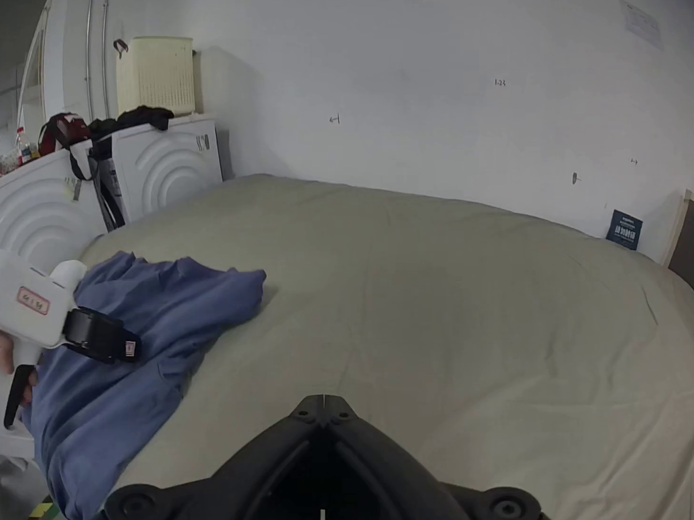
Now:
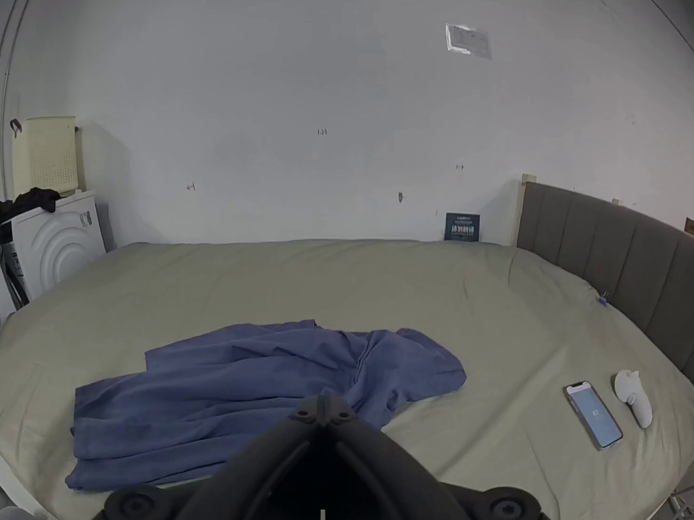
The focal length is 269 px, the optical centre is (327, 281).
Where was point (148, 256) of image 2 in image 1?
[279, 189]
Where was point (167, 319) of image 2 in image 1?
[324, 272]
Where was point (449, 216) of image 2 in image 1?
[615, 214]
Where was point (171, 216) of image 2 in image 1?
[306, 150]
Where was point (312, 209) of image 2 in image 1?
[479, 168]
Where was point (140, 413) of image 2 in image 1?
hidden
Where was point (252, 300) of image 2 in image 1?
[442, 266]
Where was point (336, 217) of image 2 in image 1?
[504, 184]
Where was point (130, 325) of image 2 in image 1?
[266, 271]
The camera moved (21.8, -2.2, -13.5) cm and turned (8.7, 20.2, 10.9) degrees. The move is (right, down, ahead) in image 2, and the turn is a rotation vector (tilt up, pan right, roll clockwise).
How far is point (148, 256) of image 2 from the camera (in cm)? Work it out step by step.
Match in image 1: (279, 189)
Lens distortion: too large to triangulate
Depth ≈ 97.7 cm
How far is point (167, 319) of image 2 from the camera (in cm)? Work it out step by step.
Match in image 1: (324, 272)
Lens distortion: too large to triangulate
Depth ≈ 55.3 cm
